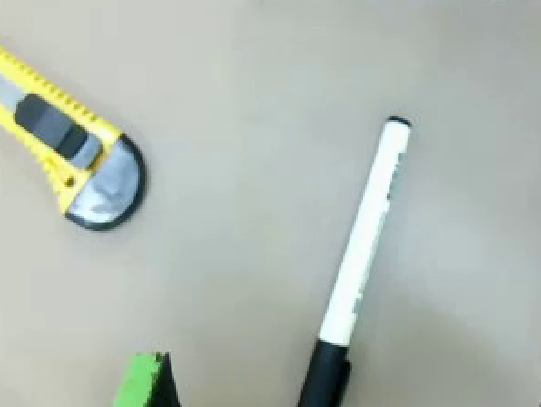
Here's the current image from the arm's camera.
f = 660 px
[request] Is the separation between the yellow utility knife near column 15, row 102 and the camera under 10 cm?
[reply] no
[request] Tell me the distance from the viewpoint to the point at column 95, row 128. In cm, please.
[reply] 23.9
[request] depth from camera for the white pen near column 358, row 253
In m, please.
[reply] 0.240
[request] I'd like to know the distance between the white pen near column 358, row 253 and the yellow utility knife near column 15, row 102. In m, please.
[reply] 0.141
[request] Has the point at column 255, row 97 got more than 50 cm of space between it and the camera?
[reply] no
